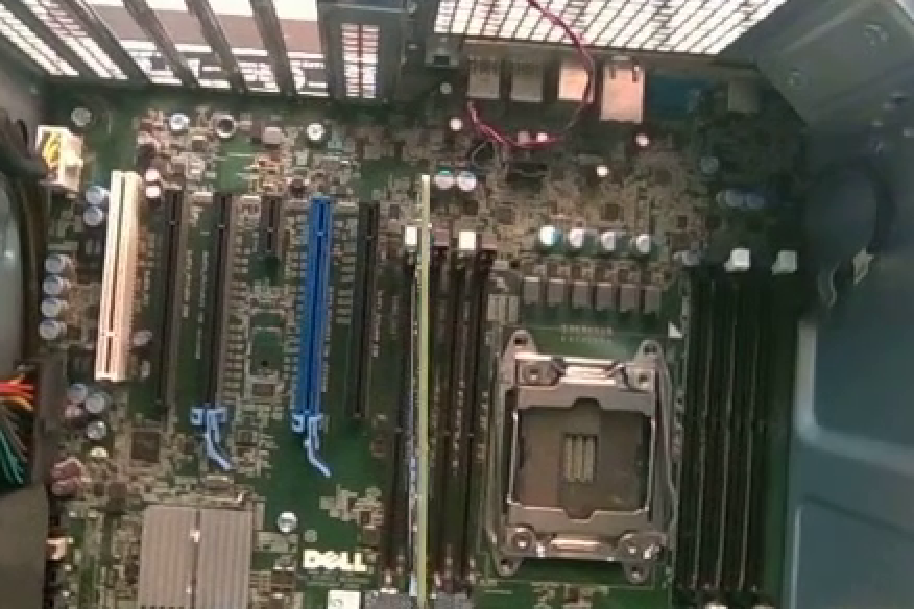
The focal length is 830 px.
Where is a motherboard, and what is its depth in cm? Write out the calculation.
Location: (266, 270)
Edge pixels: (66, 421), (785, 408)
Size in the image = √((785 − 66)² + (421 − 408)²) = 719 px
Real size ≈ 30.6 cm
Distance from the camera = focal length × real size ÷ size in the image = 830 × 30.6 ÷ 719 = 35.3 cm
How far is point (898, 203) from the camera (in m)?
0.293
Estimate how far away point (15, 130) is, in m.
0.309
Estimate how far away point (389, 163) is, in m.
0.352
